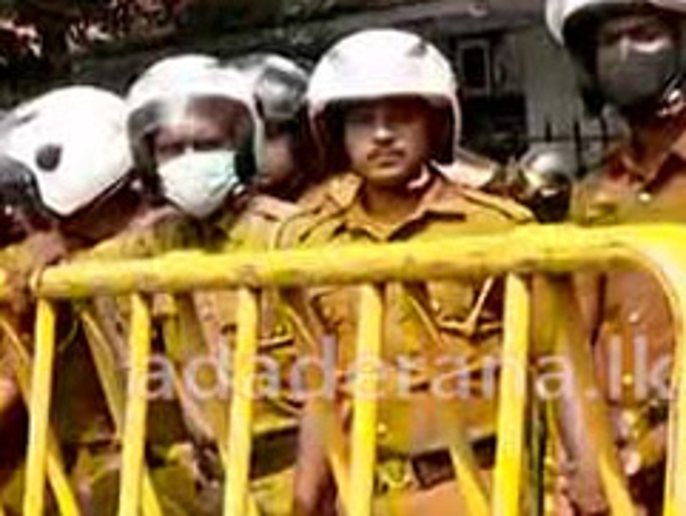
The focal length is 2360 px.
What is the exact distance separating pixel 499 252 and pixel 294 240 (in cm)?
109

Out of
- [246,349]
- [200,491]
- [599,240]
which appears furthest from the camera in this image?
[200,491]

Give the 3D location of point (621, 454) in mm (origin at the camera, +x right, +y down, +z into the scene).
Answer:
(436, 307, 3672)

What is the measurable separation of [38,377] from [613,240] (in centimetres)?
163

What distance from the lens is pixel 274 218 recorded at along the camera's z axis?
4944 mm

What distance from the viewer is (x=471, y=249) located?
3510 mm

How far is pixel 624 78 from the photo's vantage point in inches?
162

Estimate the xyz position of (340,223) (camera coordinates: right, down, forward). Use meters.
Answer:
(-0.01, -0.06, 4.43)

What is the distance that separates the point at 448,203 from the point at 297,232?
0.31m

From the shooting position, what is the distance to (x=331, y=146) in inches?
184

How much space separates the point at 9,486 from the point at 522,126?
48.9 feet

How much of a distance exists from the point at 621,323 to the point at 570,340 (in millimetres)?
470

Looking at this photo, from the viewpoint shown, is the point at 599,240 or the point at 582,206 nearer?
the point at 599,240

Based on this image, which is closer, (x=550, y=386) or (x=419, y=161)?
(x=550, y=386)

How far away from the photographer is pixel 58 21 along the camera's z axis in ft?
76.6

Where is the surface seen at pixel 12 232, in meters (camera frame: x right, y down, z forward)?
(-0.77, -0.06, 5.52)

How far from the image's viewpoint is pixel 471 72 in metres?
21.6

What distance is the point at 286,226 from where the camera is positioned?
179 inches

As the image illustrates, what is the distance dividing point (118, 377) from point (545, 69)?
1618cm

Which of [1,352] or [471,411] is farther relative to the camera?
[1,352]

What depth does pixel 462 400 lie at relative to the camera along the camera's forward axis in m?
4.00

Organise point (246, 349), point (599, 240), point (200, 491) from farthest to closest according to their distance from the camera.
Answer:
point (200, 491)
point (246, 349)
point (599, 240)

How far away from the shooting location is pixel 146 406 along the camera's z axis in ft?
14.0
